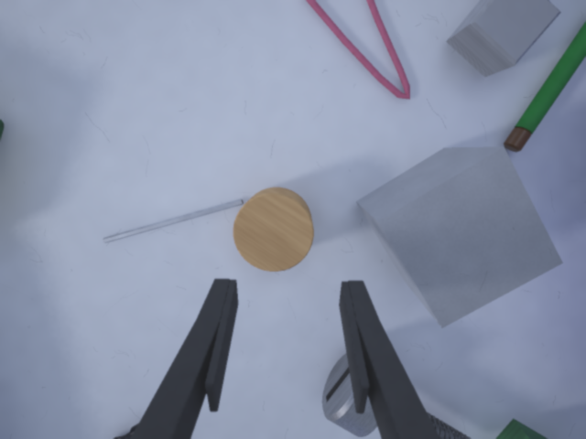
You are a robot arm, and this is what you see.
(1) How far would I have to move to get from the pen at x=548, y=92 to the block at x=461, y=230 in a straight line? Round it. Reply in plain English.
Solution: The straight-line distance between the pen at x=548, y=92 and the block at x=461, y=230 is 0.09m.
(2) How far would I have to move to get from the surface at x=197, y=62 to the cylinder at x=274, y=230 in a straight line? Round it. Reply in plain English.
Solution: The straight-line distance between the surface at x=197, y=62 and the cylinder at x=274, y=230 is 0.09m.
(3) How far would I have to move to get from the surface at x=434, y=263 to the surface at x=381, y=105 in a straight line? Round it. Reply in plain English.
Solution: The straight-line distance between the surface at x=434, y=263 and the surface at x=381, y=105 is 0.08m.
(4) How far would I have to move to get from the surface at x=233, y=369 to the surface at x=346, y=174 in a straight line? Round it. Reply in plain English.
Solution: The straight-line distance between the surface at x=233, y=369 and the surface at x=346, y=174 is 0.13m.
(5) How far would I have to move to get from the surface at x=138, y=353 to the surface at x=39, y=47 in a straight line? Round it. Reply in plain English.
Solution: The straight-line distance between the surface at x=138, y=353 and the surface at x=39, y=47 is 0.17m.
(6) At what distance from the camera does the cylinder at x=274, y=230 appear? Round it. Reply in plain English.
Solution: The cylinder at x=274, y=230 appears at a camera distance of 0.16m.
